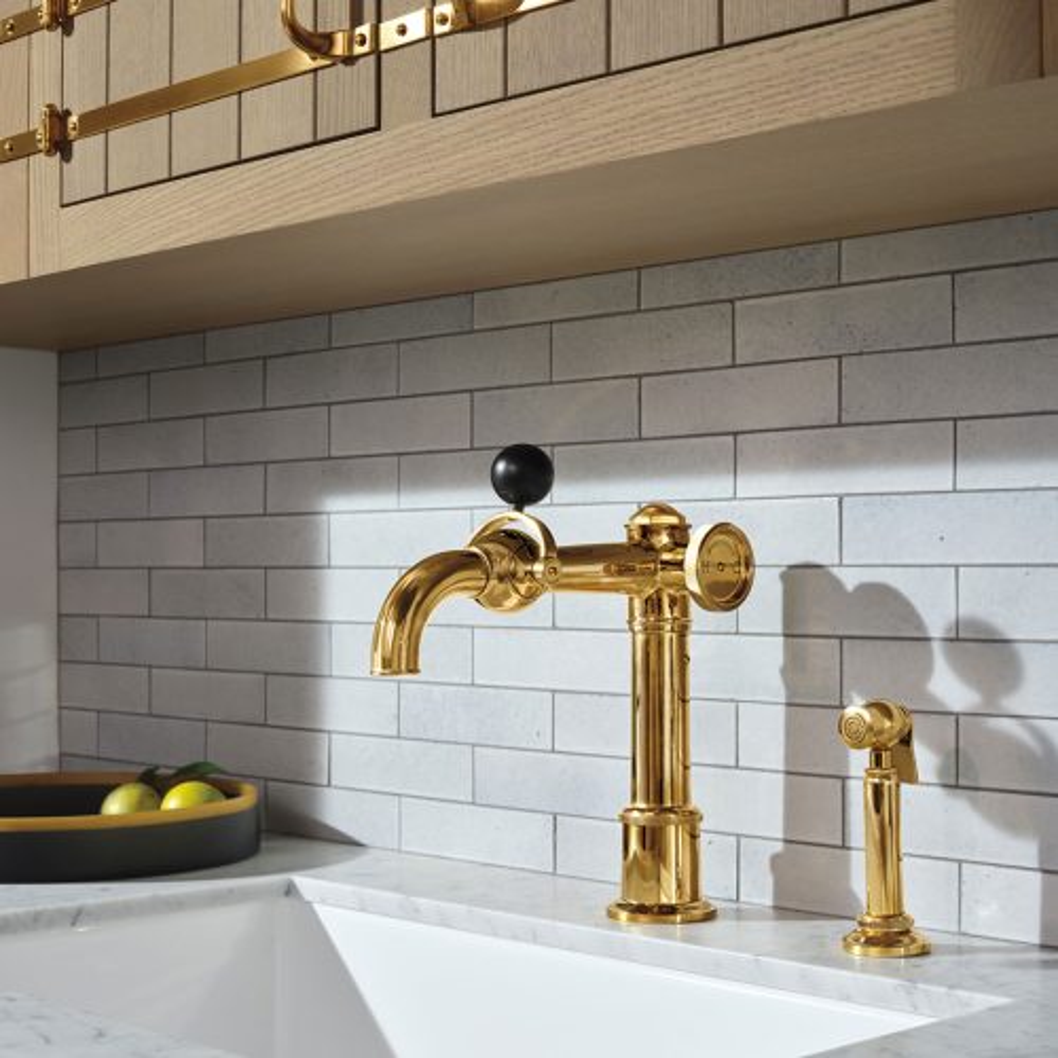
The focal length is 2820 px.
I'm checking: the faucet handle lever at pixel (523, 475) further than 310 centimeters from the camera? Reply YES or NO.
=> NO
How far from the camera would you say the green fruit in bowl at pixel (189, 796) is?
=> The camera sees the green fruit in bowl at pixel (189, 796) at a depth of 211 centimeters.
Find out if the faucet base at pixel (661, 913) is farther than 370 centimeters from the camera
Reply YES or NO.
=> NO
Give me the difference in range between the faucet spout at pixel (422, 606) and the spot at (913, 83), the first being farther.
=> Subtracting the depth of the spot at (913, 83) from that of the faucet spout at pixel (422, 606) gives 28 centimeters.
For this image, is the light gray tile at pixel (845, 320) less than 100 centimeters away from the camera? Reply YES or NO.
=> NO
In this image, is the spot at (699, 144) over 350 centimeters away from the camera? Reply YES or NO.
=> NO
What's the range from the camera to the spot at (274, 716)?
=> The range from the camera to the spot at (274, 716) is 226 centimeters.
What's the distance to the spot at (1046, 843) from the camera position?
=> Along the camera's viewing axis, the spot at (1046, 843) is 178 centimeters out.
